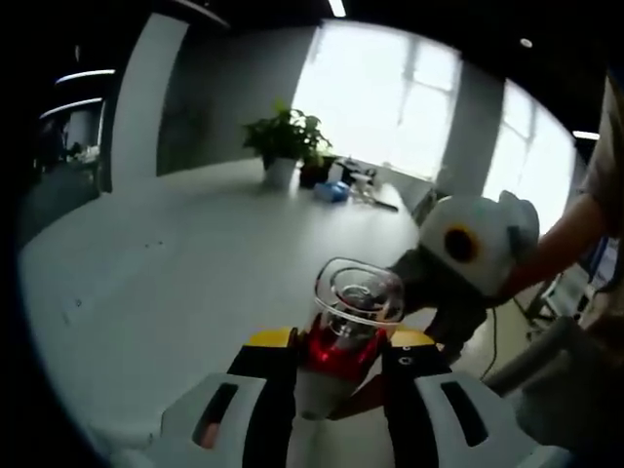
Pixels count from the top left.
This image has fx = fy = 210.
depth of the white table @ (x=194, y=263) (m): 0.30
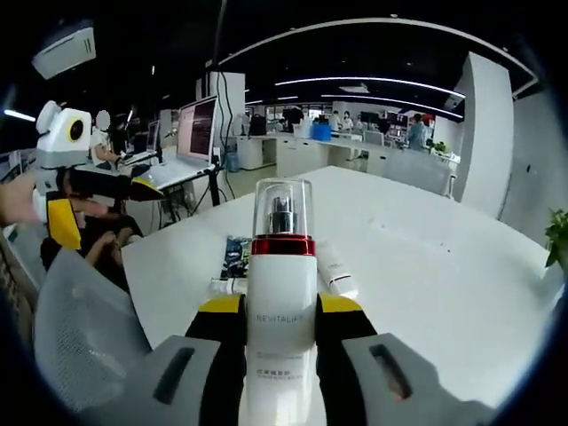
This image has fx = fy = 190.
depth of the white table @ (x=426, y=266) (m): 0.32
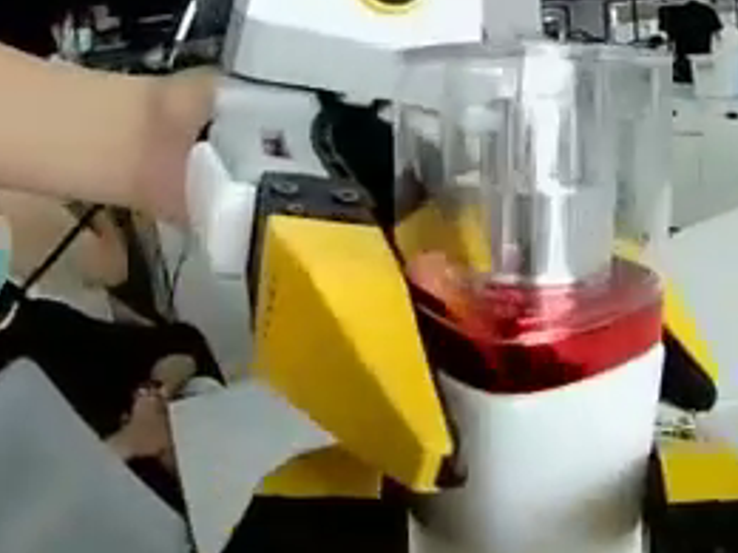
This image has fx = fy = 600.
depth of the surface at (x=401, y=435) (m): 0.08
